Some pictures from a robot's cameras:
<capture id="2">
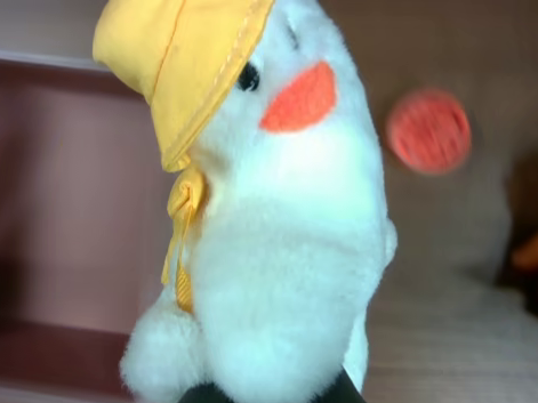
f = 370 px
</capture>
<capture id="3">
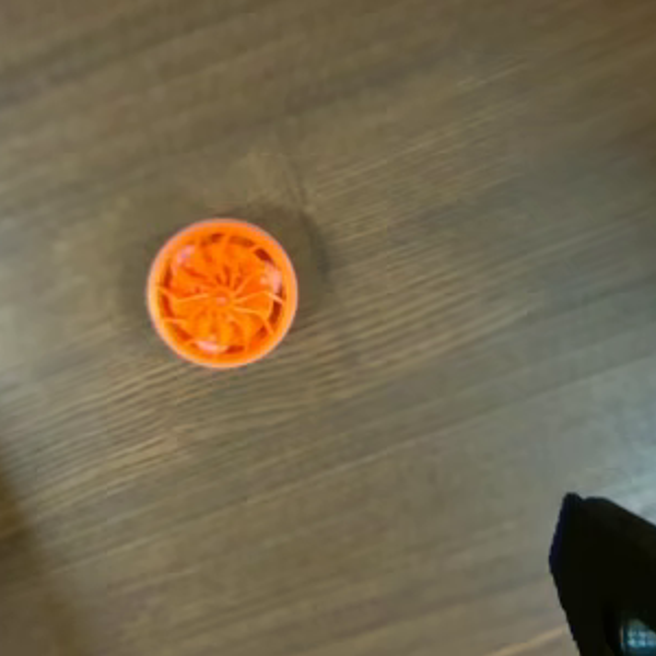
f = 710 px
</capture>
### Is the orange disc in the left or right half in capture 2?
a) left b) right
b) right

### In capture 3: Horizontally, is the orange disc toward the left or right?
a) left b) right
a) left

